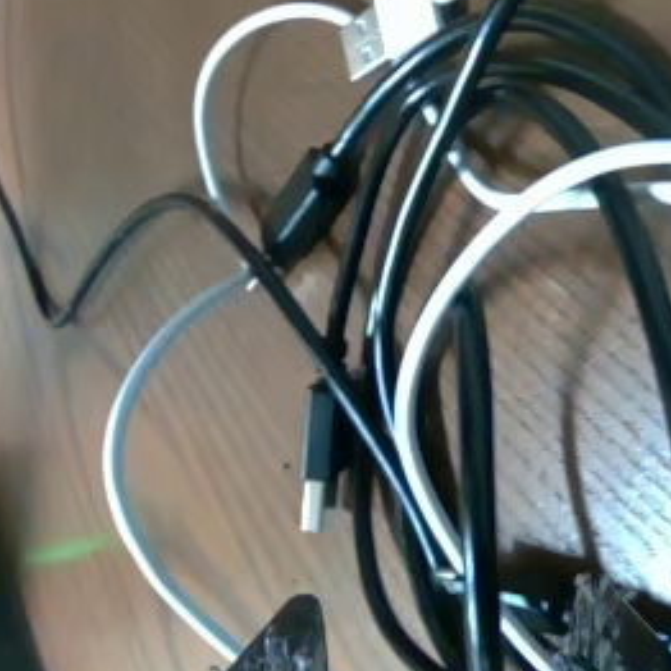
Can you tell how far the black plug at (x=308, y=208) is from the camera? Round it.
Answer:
19 centimetres
